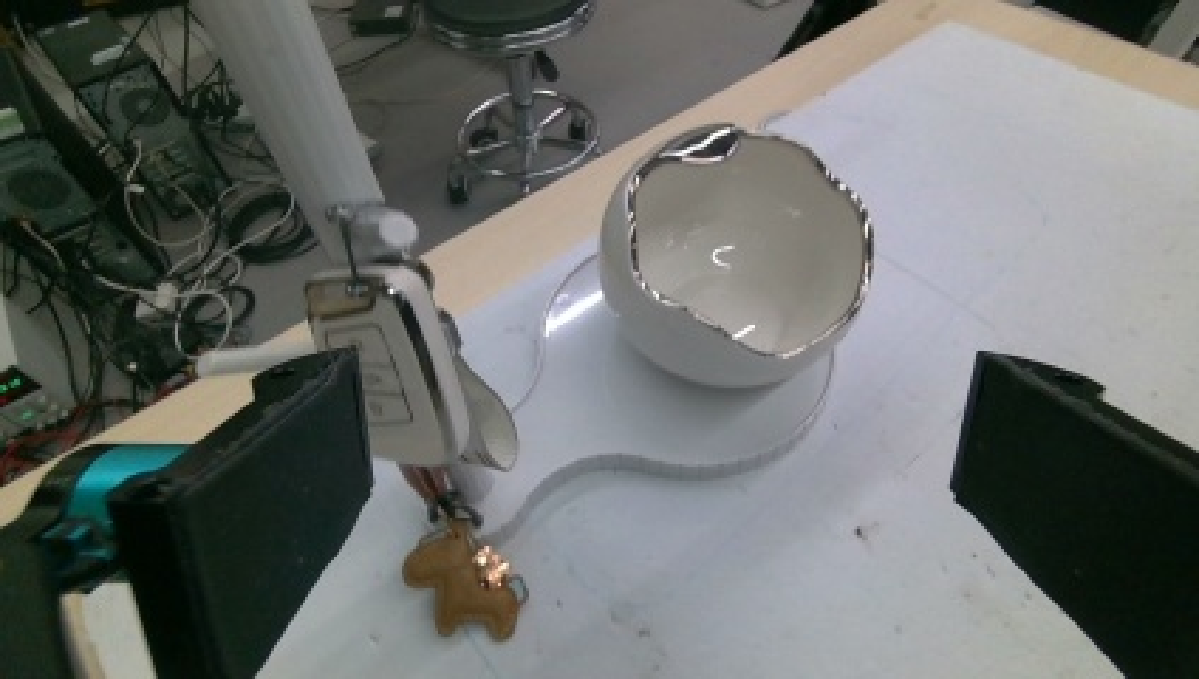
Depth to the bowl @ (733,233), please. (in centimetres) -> 34.7 cm.
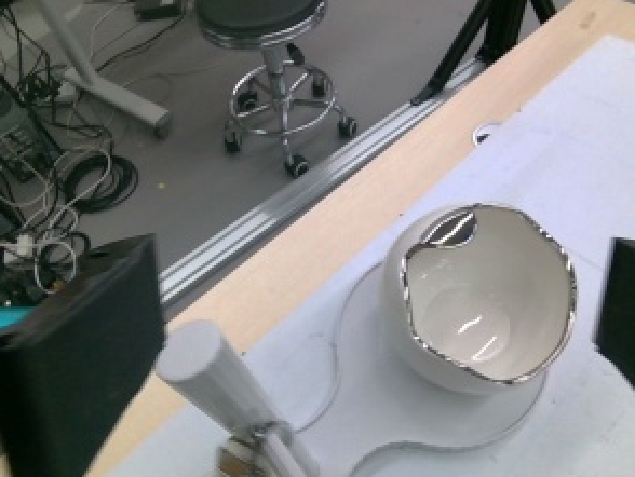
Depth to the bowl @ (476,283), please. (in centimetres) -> 37.7 cm.
